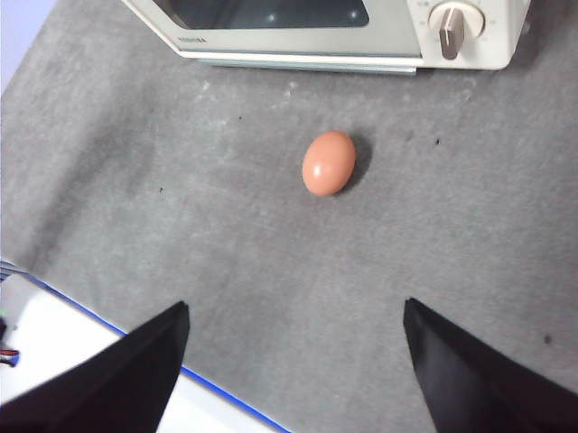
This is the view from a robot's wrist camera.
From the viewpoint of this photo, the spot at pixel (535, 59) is 0.322 m away.
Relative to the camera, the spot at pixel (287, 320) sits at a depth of 0.343 m.
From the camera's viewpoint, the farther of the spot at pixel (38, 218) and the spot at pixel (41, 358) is the spot at pixel (38, 218).
